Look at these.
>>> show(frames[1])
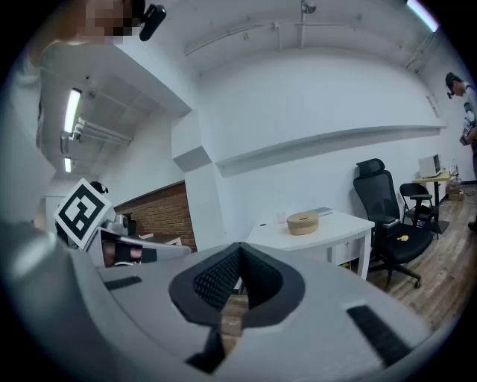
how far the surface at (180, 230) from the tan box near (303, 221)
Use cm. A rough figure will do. roughly 161 cm
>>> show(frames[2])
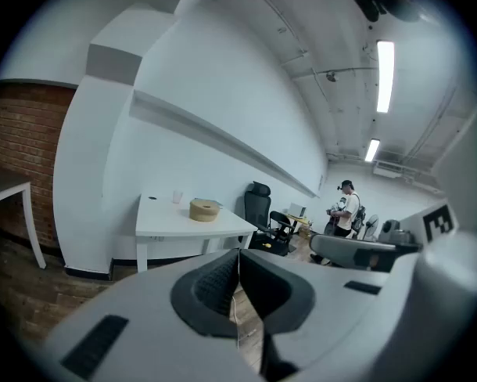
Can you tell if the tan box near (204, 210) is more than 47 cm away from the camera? yes
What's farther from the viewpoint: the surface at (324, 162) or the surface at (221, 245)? the surface at (324, 162)
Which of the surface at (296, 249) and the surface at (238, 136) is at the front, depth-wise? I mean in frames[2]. the surface at (238, 136)
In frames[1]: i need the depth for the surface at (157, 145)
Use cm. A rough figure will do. roughly 157 cm
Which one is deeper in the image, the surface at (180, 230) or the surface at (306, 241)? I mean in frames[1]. the surface at (180, 230)
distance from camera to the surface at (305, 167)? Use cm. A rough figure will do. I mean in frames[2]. roughly 256 cm
